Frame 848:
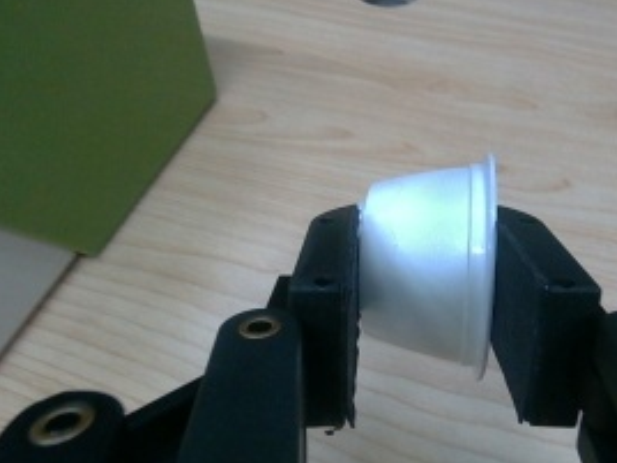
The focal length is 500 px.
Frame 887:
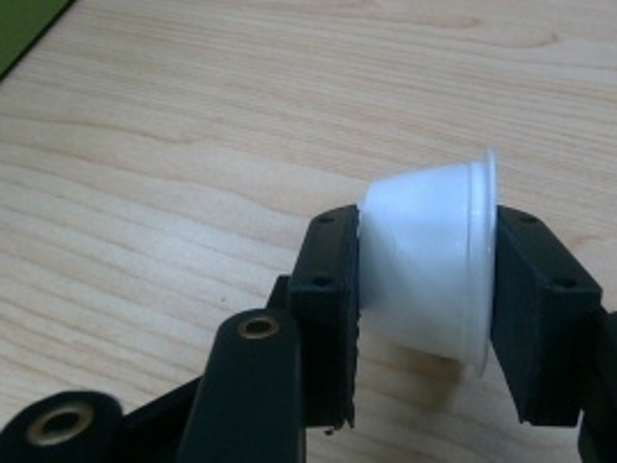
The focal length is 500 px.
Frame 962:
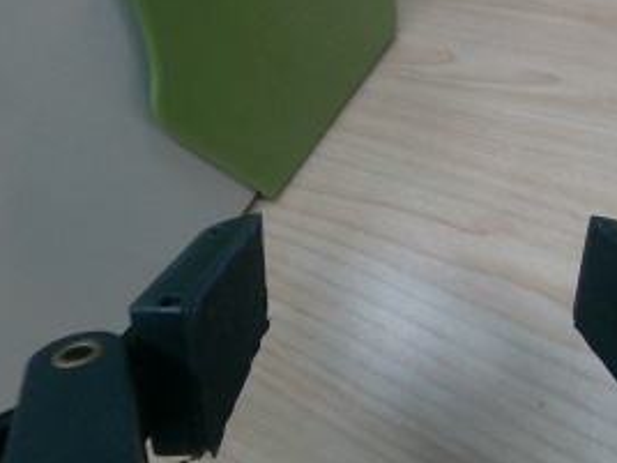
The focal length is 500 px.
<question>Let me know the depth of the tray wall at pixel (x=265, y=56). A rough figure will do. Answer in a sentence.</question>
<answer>The tray wall at pixel (x=265, y=56) appears at a camera distance of 0.16 metres.</answer>
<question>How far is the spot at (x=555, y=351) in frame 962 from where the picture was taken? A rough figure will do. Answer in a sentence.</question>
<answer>From the lens, the spot at (x=555, y=351) in frame 962 is about 0.14 metres away.</answer>
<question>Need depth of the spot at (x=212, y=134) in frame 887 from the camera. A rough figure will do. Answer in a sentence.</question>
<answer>Looking through the camera, the spot at (x=212, y=134) in frame 887 is about 0.18 metres away.</answer>
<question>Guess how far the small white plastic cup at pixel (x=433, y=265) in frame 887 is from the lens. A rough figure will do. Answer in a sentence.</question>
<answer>The small white plastic cup at pixel (x=433, y=265) in frame 887 sits 0.09 metres from the camera.</answer>
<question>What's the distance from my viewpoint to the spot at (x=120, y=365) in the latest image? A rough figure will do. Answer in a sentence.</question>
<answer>The estimated depth of the spot at (x=120, y=365) in the latest image from the camera is 0.07 metres.</answer>
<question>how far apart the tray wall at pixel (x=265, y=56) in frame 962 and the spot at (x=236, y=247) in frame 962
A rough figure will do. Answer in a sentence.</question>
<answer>The segment joining the tray wall at pixel (x=265, y=56) in frame 962 and the spot at (x=236, y=247) in frame 962 has a length of 0.10 metres.</answer>
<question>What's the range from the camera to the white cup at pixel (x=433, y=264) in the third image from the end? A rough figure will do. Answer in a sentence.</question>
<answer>The range from the camera to the white cup at pixel (x=433, y=264) in the third image from the end is 0.09 metres.</answer>
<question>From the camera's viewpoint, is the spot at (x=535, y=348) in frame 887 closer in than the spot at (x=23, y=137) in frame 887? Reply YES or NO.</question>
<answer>YES</answer>
